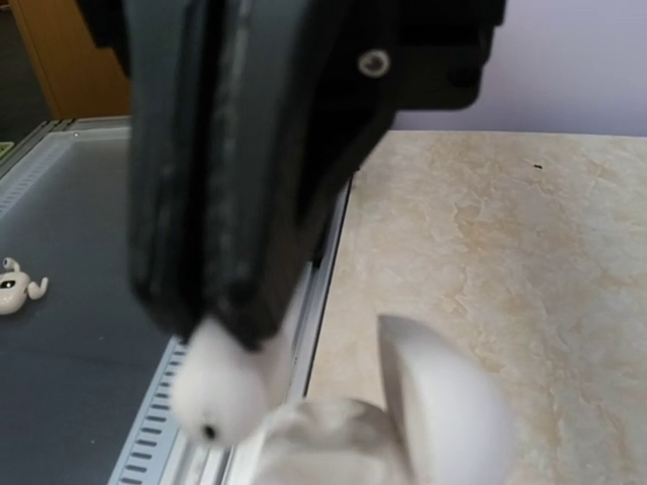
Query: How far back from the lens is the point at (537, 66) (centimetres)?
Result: 64.8
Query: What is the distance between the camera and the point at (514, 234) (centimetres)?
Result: 50.6
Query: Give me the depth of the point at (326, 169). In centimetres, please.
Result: 8.8
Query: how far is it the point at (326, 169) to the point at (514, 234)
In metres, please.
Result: 0.462
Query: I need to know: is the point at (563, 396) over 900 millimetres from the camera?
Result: no
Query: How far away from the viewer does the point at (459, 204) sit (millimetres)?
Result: 553
